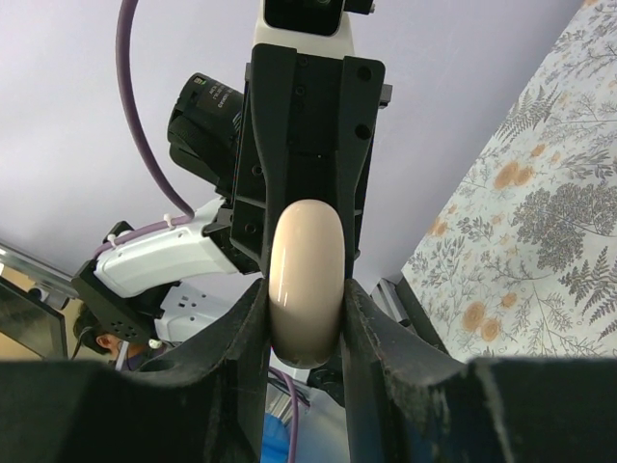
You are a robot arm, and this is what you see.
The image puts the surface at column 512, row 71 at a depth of 713 millimeters.
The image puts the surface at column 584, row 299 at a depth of 372 millimeters.
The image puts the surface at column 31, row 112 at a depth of 704 millimeters.
